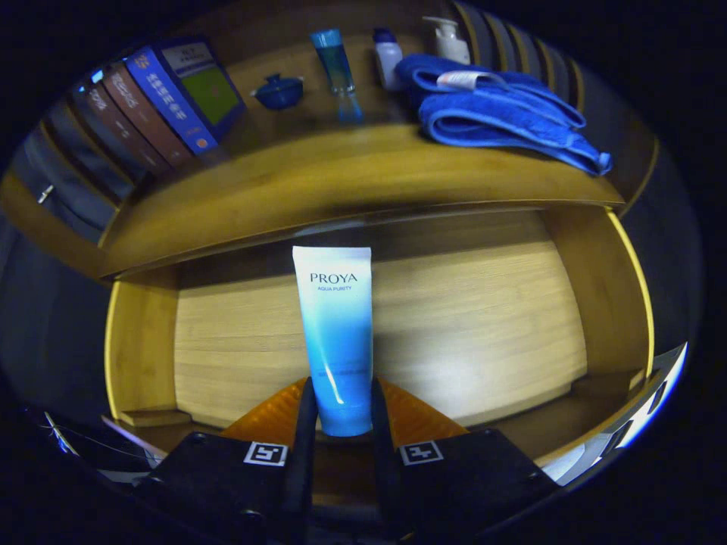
How far is pixel 263,272 to pixel 390,216, in cm? Reply in plain English. From pixel 263,272 to pixel 390,216 it is 18.1 centimeters.
Does the white-to-blue cosmetic tube seen at 336,333 or pixel 356,115 sit farther from the camera? Reply in plain English. Between pixel 356,115 and the white-to-blue cosmetic tube seen at 336,333, the one that lies farther from the camera is pixel 356,115.
Of the two, pixel 406,335 and pixel 390,216, which is closest to the camera? Reply in plain English. Pixel 406,335 and pixel 390,216 differ in depth, and the closer of them is pixel 390,216.
closer to camera: pixel 302,235 or the open wooden drawer seen at 483,318? Reply in plain English. Comparing pixel 302,235 and the open wooden drawer seen at 483,318, the smaller distance from the camera belongs to pixel 302,235.
Report the depth value at pixel 421,346. (in cm) Reply in plain English. The estimated depth of pixel 421,346 from the camera is 21.2 centimeters.
